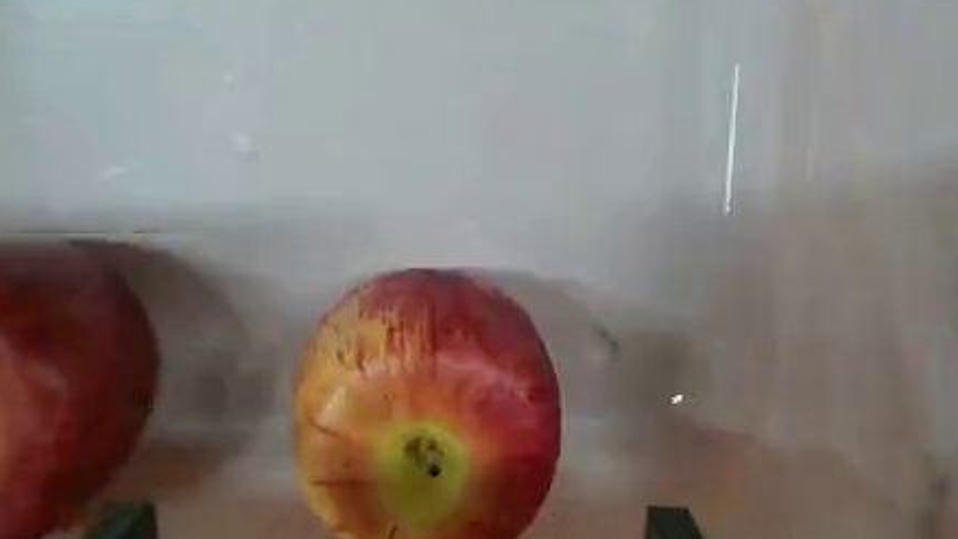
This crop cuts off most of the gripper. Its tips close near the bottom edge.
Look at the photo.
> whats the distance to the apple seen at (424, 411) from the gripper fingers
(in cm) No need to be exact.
Roughly 3 centimeters
